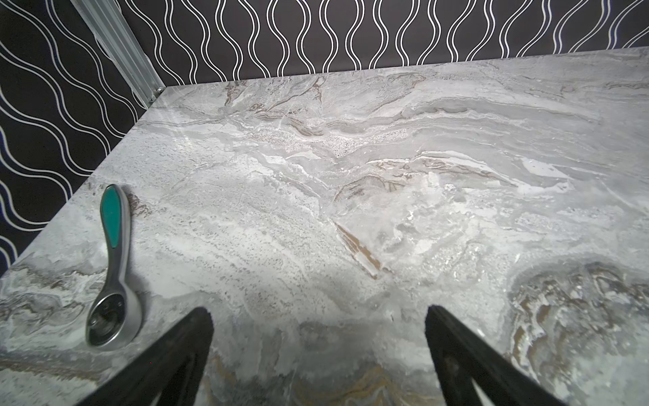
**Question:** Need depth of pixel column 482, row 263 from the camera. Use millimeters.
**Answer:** Pixel column 482, row 263 sits about 157 millimeters away.

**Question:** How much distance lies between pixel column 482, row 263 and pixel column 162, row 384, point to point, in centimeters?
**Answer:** Best guess: 18.3 centimeters.

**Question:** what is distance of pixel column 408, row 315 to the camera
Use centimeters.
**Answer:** I'd estimate 14.0 centimeters.

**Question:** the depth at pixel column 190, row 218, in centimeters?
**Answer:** About 20.1 centimeters from the camera.

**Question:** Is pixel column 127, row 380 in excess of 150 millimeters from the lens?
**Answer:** no

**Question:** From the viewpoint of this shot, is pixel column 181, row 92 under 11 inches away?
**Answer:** no

